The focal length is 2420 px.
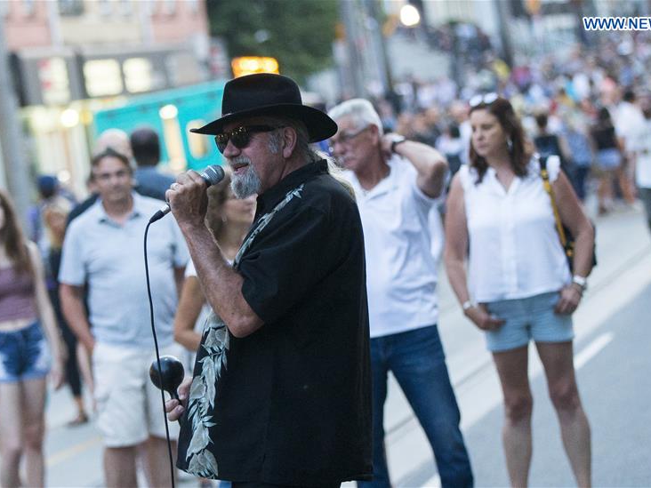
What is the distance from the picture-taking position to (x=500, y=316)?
10657 mm

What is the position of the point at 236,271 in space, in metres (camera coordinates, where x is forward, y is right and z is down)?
(6.69, -0.25, 0.08)

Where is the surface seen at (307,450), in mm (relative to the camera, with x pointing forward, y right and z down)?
(6672, -50, 570)

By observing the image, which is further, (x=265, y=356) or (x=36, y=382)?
(x=36, y=382)

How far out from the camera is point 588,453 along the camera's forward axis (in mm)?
10728

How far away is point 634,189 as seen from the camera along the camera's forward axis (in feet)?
128

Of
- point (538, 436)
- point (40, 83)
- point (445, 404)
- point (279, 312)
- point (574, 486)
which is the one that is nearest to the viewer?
point (279, 312)

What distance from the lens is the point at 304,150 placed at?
7.21m

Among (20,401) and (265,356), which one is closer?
(265,356)

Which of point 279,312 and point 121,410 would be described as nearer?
point 279,312

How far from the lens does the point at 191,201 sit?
6686 mm

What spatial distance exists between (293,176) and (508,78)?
71.1 metres

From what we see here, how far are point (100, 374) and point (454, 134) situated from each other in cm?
2216

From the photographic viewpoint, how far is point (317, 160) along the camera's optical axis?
7242 millimetres

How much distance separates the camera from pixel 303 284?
662 centimetres

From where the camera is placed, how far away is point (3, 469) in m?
13.1

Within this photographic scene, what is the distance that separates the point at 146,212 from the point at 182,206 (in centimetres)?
543

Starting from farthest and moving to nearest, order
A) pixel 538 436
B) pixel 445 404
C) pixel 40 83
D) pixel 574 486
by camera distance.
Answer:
pixel 40 83
pixel 538 436
pixel 574 486
pixel 445 404

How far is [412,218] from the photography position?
34.9ft

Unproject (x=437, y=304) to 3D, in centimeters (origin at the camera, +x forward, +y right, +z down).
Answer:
(1075, 50, 27)

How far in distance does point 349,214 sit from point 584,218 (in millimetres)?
3952

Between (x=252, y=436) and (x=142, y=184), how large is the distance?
7424 mm

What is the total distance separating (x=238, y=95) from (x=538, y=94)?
1757 inches
